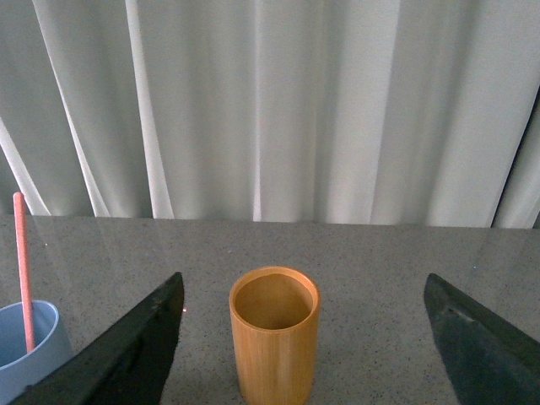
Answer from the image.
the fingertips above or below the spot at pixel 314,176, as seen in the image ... below
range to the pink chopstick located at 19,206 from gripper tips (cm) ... 32.9
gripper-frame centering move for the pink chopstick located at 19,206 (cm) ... 24.8 to the left, 8.9 down
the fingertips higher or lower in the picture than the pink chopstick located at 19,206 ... lower
